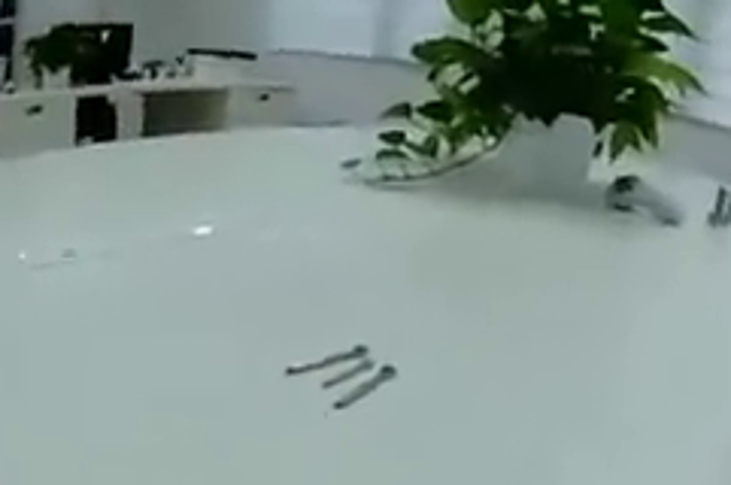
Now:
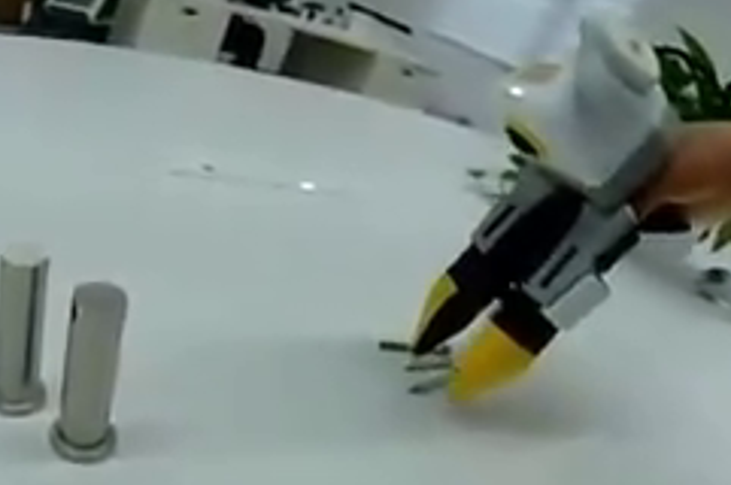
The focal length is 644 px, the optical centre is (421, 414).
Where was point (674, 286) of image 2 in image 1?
[587, 208]
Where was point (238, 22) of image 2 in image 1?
[85, 104]
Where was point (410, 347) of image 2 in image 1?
[322, 361]
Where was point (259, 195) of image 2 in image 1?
[129, 262]
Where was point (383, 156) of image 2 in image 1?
[252, 181]
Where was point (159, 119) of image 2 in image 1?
[16, 223]
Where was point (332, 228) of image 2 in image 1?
[211, 270]
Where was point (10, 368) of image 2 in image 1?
out of view
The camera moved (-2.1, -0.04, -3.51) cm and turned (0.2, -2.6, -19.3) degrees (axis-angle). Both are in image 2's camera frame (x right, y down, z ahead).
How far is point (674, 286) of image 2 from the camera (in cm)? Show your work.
Match in image 1: (587, 208)
Lens distortion: too large to triangulate
Depth ≈ 89.6 cm
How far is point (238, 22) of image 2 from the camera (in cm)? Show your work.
Match in image 1: (85, 104)
Lens distortion: too large to triangulate
Depth ≈ 307.6 cm
